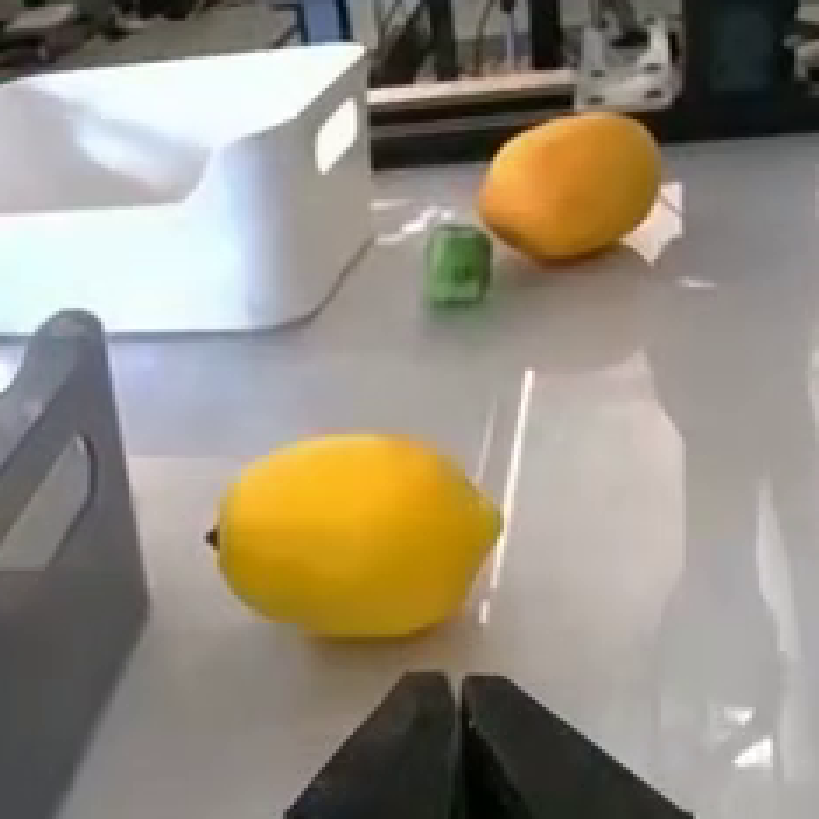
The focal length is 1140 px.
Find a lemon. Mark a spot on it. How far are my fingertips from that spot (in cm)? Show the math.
Where the fingertips would meet: at (466, 733), depth ≈ 11.0 cm
Lemon: at (358, 530), depth ≈ 26.6 cm
Forward = object depth - fingertip depth = 26.6 - 11.0 = 15.6 cm
Right of the fingertips ≈ -1.1 cm
Down from the fingertips ≈ -2.0 cm
Distance = √(forward² + right² + down²) = √(15.6² + (-1.1)² + (-2.0)²) = 15.8 cm
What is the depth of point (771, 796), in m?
0.234
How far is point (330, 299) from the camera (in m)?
0.479
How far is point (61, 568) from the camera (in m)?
0.265
